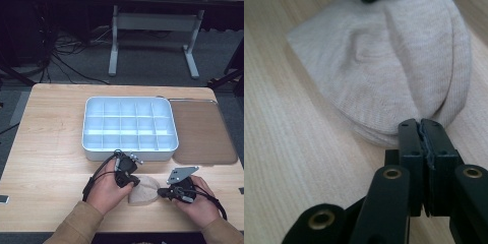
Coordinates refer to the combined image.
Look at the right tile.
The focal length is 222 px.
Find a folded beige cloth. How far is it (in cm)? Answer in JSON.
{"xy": [387, 65], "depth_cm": 10.3}
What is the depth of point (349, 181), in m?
0.11
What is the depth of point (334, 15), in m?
0.12
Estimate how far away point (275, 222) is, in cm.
10.4
